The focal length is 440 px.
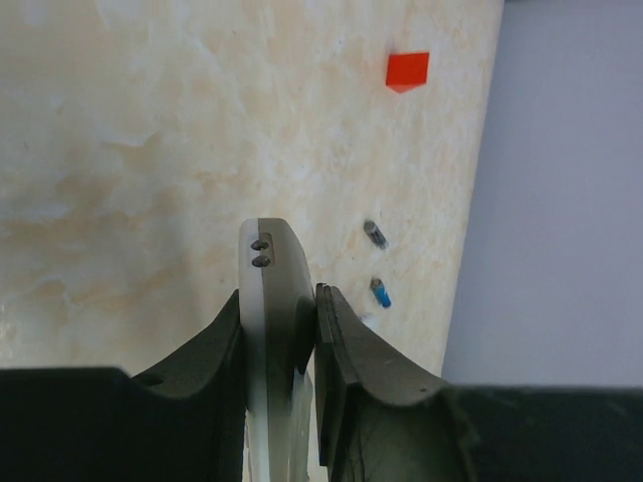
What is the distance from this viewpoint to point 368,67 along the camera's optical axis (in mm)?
336

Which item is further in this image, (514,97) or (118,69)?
(514,97)

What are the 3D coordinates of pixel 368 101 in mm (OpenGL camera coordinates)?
(36, 110, -346)

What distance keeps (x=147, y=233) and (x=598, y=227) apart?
0.713 metres

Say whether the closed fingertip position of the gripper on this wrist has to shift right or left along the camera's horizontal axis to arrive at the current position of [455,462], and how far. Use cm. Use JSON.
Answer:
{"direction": "right", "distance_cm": 2.4}

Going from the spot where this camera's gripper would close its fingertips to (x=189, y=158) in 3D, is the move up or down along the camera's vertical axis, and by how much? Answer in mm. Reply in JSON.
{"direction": "up", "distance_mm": 57}

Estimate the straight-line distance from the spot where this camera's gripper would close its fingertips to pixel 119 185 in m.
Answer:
0.082

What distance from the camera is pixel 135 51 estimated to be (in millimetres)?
163

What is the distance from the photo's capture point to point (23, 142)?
0.435 feet

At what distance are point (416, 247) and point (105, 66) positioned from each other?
0.410 m

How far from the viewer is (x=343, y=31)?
29.6 cm

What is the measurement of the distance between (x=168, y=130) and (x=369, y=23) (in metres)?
0.211

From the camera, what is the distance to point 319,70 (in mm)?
278

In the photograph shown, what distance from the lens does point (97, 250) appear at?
0.162 metres

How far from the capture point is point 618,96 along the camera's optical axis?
68.6cm

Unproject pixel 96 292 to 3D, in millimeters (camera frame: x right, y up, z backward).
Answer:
(-88, -20, -164)

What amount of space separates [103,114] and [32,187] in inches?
1.48

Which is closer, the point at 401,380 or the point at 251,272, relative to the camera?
the point at 401,380

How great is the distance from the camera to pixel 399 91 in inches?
15.35

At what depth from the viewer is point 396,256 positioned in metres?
0.459

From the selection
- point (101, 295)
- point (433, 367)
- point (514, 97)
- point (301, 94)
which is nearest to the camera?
point (101, 295)

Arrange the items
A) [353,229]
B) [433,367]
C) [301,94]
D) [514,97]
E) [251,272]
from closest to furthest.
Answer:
[251,272] < [301,94] < [353,229] < [433,367] < [514,97]

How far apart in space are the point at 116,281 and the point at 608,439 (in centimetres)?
17.3

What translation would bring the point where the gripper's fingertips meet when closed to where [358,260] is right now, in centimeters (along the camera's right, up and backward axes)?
(4.2, 0.3, -22.7)

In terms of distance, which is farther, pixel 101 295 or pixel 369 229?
pixel 369 229

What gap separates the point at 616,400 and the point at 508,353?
790 mm

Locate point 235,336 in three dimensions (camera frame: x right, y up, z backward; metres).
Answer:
(-0.021, -0.023, -0.102)
